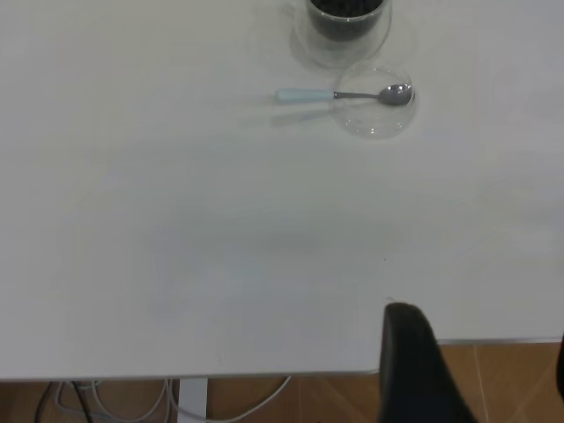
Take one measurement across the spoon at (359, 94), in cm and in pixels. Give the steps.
Real size ≈ 14.1 cm
Edge pixels: (275, 94), (411, 94)
Size in the image = 411 − 275 = 136 px
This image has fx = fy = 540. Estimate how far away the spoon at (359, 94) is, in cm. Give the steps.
Depth = focal length × real size ÷ size in the image = 540 × 14.1 ÷ 136 = 56.0 cm
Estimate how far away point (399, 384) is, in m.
0.092
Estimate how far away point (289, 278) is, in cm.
48.8
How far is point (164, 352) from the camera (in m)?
0.461
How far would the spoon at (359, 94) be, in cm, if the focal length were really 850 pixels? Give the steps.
Depth = focal length × real size ÷ size in the image = 850 × 14.1 ÷ 136 = 88.1 cm
